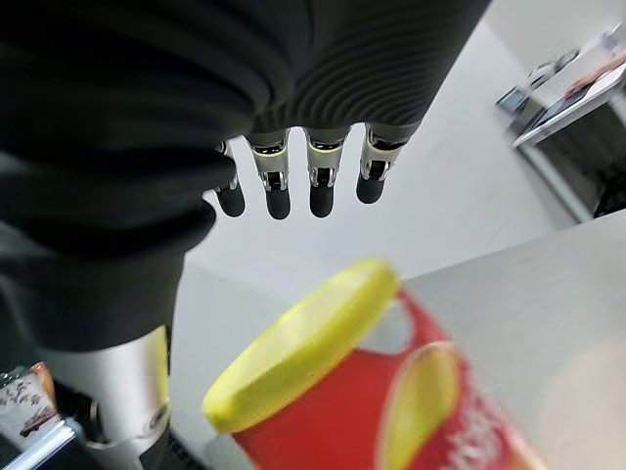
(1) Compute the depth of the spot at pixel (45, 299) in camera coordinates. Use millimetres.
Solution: 53 mm.
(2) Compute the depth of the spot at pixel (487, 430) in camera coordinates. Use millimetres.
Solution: 118 mm.
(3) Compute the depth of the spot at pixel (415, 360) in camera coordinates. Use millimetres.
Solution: 132 mm.
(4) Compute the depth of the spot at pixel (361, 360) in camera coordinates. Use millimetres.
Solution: 125 mm.
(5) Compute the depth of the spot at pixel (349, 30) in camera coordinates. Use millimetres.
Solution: 57 mm.
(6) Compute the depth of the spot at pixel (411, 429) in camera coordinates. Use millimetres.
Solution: 127 mm.
